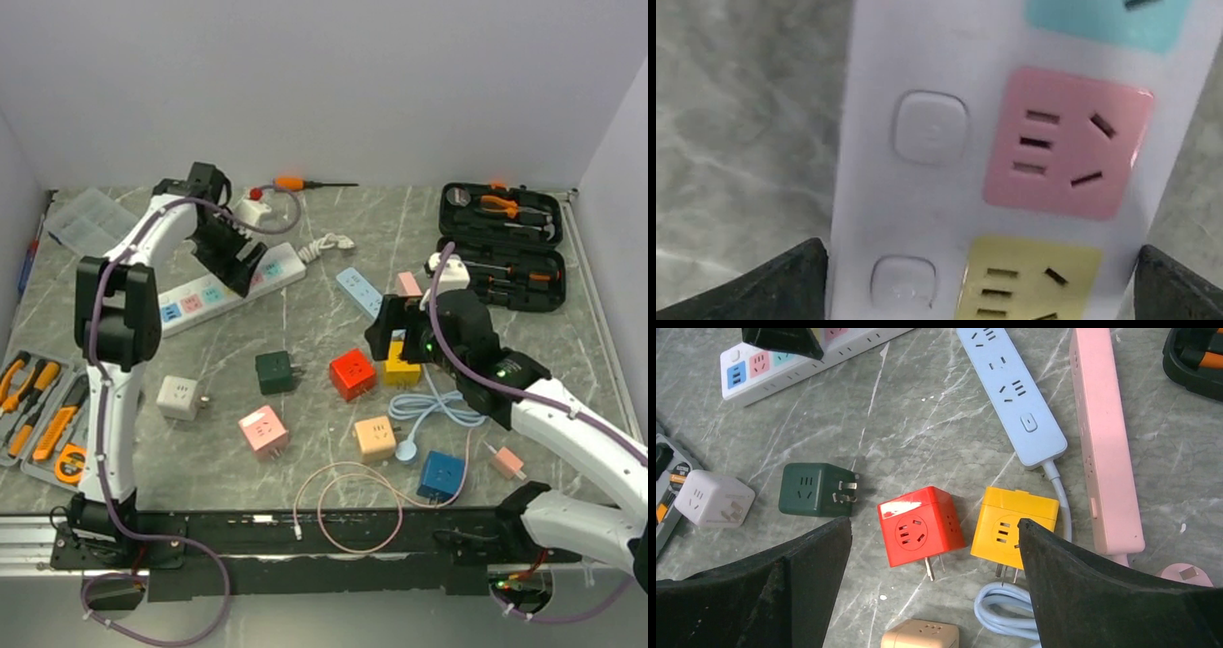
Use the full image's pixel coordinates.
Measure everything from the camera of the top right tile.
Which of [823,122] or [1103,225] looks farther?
[823,122]

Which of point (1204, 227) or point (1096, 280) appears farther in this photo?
point (1204, 227)

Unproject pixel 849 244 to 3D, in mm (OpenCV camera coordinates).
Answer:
(-20, 20, 132)

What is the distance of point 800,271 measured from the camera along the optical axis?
128 mm

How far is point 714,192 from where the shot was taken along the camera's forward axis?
6.26 inches

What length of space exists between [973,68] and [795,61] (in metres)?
0.052

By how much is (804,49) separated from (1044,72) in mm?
62

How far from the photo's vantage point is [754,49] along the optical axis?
14.4 centimetres

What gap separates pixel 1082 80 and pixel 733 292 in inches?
3.18

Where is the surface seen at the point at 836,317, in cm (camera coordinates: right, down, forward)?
(-2.5, 3.9, 14.0)

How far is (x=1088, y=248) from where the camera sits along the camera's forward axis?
0.439 ft

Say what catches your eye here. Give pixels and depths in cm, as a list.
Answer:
- power strip [1029,68]: 11.6 cm

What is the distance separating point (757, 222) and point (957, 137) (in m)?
0.072

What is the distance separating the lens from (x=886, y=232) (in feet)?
0.428

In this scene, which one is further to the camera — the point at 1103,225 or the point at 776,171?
the point at 776,171

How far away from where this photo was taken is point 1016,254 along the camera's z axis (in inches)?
5.25

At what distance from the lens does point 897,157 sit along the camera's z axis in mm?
123

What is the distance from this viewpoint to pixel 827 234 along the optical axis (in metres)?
0.165
